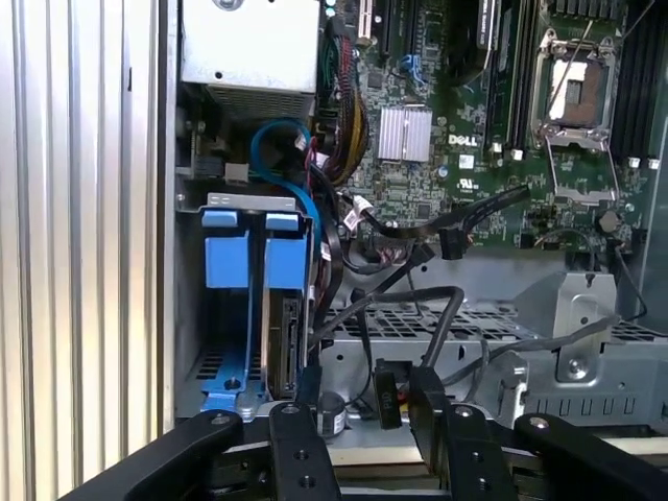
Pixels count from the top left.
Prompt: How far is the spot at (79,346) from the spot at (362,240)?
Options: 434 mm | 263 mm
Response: 263 mm

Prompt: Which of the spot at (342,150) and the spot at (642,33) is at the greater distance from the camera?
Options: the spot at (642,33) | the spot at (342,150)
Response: the spot at (642,33)

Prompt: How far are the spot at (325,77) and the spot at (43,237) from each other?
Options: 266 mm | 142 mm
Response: 266 mm

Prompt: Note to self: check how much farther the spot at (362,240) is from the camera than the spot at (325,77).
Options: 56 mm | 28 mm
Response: 56 mm

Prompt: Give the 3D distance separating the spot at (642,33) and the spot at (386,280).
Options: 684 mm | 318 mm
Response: 318 mm

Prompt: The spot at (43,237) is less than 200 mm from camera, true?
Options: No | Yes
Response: No

